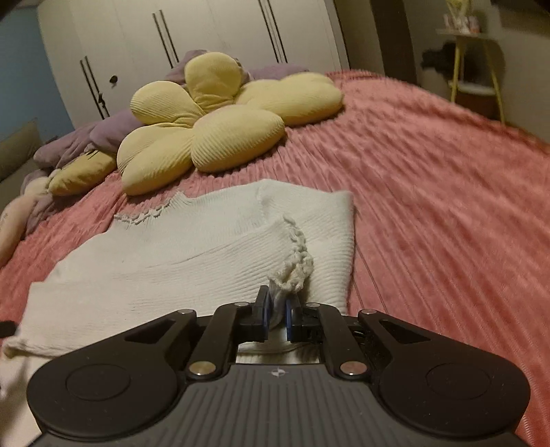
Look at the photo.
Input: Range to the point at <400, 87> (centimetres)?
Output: Approx. 48.5 centimetres.
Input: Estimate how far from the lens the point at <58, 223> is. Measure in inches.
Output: Approx. 19.1 inches.
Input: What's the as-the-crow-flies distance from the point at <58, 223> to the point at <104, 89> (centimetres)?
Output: Approx. 183.3 centimetres.
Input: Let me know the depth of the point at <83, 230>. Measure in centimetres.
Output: Approx. 39.1 centimetres.
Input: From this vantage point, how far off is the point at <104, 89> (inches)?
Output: Approx. 61.0 inches.
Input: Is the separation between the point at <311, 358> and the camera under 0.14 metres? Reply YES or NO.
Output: YES.
